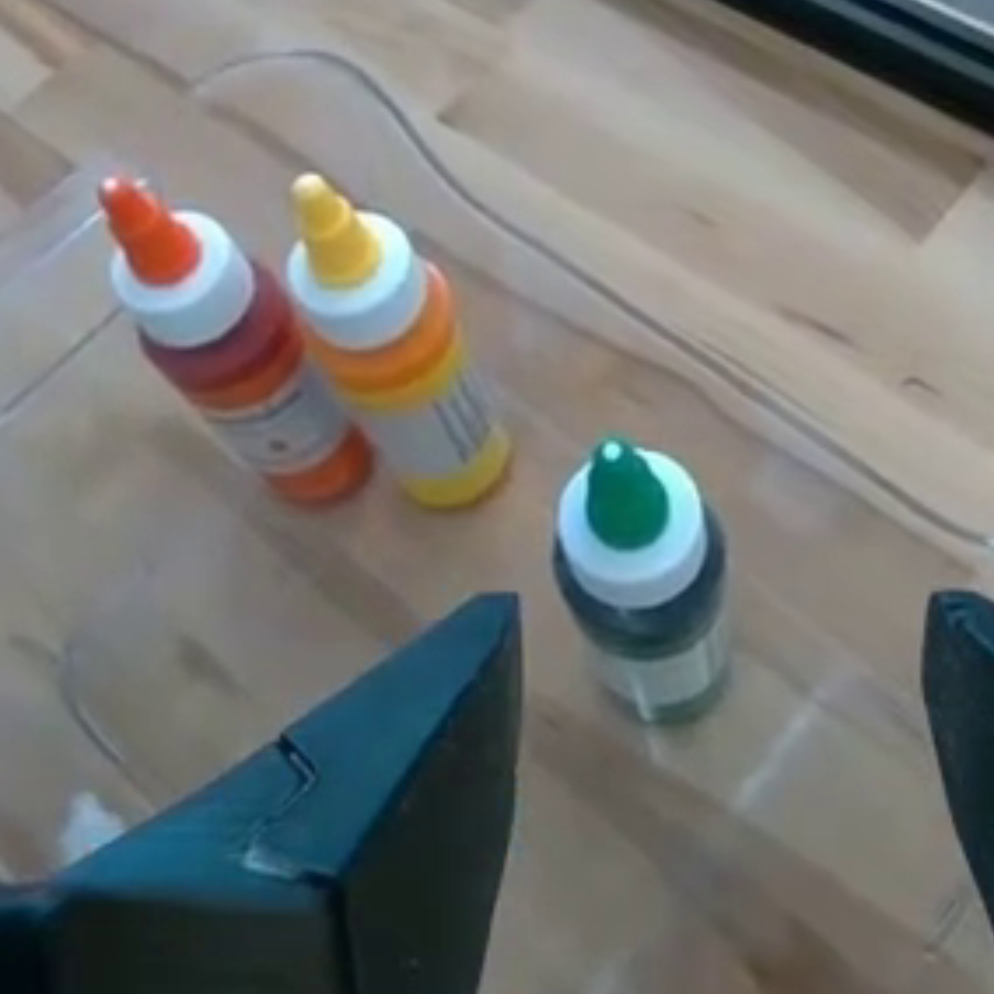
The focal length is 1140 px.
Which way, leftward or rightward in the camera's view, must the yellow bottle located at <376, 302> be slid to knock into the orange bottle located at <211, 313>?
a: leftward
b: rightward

a

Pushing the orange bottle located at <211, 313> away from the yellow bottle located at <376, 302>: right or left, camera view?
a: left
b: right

a

